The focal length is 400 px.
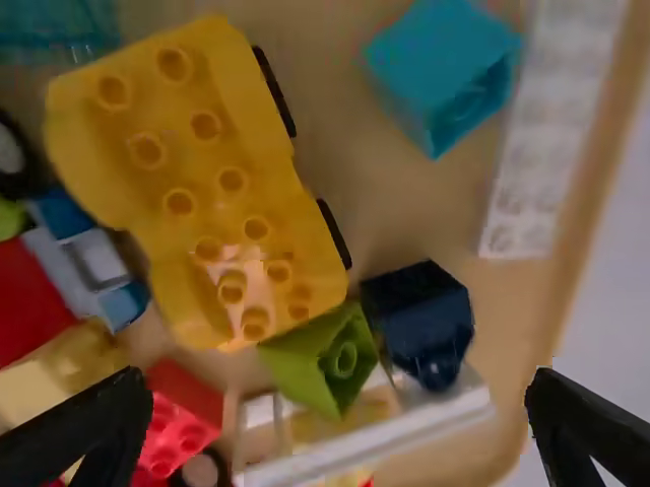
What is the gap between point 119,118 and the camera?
0.10 meters

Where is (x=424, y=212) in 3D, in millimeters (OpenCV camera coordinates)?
(36, -14, 160)

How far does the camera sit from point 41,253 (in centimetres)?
12.2

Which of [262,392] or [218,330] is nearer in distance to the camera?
[218,330]

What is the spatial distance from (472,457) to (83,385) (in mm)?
205

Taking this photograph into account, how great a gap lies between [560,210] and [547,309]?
0.05 metres

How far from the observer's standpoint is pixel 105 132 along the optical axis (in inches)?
3.99

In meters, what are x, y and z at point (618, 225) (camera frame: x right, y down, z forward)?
(0.134, -0.010, 0.185)

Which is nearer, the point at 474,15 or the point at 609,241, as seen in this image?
the point at 474,15

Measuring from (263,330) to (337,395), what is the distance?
0.04 meters

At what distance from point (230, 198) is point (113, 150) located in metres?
0.03

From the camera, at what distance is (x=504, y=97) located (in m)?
0.13

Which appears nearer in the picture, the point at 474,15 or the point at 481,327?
the point at 474,15

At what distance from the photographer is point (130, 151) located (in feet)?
0.34

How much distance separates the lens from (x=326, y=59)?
13.1 cm

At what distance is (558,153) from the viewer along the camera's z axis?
0.16m

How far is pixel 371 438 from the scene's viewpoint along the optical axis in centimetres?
14.6

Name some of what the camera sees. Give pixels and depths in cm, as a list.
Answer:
- green block [327, 360]: 14.7 cm
- dark blue block [418, 317]: 14.0 cm
- teal block [445, 71]: 11.9 cm
